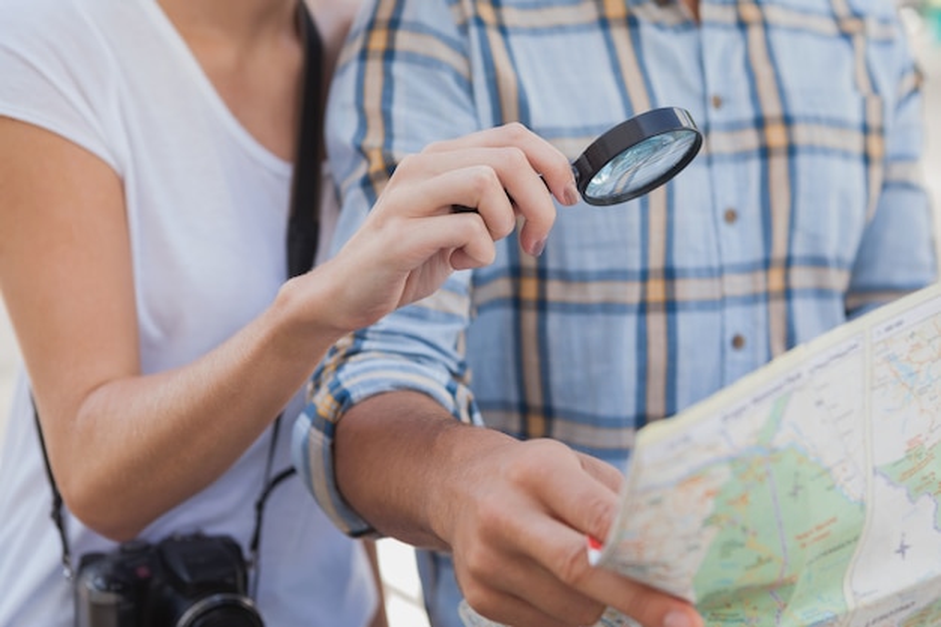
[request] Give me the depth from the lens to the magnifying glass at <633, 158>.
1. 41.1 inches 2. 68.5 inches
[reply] 1
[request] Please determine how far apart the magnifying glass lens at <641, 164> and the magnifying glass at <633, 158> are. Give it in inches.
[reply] 0.5 inches
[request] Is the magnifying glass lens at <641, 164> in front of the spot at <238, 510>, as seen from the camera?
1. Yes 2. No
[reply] 1
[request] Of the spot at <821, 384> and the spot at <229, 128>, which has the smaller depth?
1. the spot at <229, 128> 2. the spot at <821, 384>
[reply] 2
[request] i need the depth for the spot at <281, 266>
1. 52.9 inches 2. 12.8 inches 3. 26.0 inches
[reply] 1
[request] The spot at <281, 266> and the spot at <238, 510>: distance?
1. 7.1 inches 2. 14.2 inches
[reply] 1
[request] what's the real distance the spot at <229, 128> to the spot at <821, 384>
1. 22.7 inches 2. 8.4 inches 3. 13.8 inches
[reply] 1
